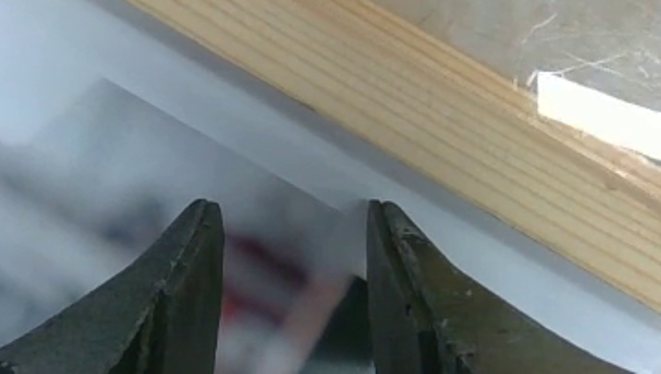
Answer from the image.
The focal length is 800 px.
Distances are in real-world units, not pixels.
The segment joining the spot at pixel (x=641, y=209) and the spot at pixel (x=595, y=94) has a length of 2.3 cm.
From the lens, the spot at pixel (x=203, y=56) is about 15.1 cm away.
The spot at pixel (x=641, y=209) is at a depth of 13.8 cm.
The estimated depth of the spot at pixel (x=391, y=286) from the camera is 12.1 cm.
